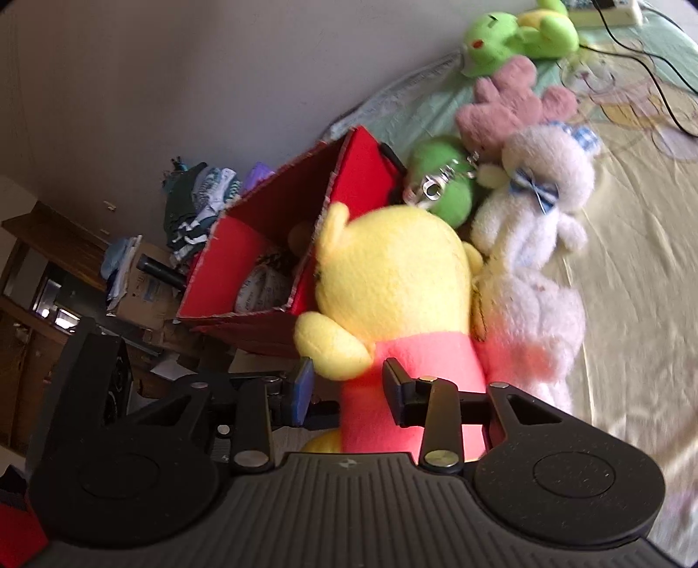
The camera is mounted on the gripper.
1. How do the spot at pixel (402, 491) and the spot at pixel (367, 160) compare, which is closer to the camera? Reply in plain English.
Comparing the spot at pixel (402, 491) and the spot at pixel (367, 160), the smaller distance from the camera belongs to the spot at pixel (402, 491).
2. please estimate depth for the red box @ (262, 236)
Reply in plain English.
The distance from the camera to the red box @ (262, 236) comes out to 50.2 centimetres.
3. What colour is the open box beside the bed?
The open box is red.
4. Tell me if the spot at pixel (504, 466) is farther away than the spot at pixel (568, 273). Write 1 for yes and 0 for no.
0
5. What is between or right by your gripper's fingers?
A large yellow plush toy
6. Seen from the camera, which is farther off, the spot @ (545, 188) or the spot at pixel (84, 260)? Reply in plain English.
Ranking the spot @ (545, 188) and the spot at pixel (84, 260) by depth, the farther comes out as the spot at pixel (84, 260).
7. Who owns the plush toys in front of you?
I can't tell who owns them from a photo.
